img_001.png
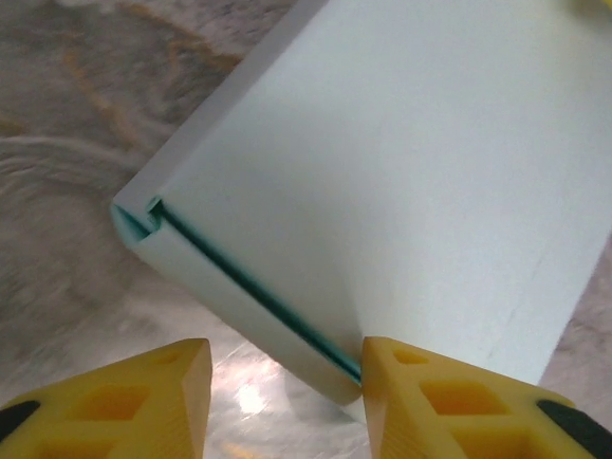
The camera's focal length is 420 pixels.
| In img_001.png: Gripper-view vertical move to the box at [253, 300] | up |
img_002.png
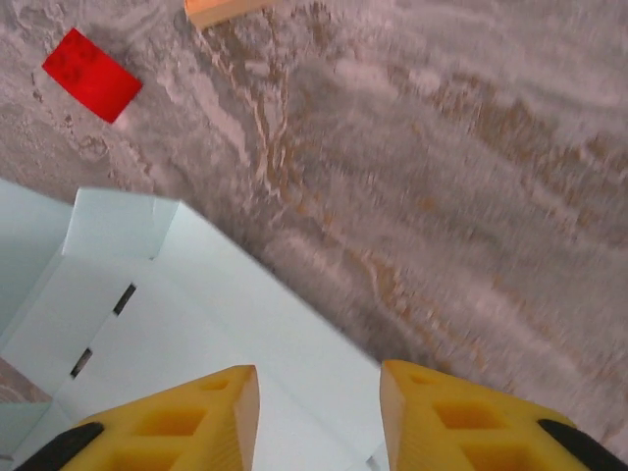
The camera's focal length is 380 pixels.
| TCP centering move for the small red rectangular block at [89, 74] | left 13cm, then up 6cm |
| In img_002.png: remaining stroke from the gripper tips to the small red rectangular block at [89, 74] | 17cm |
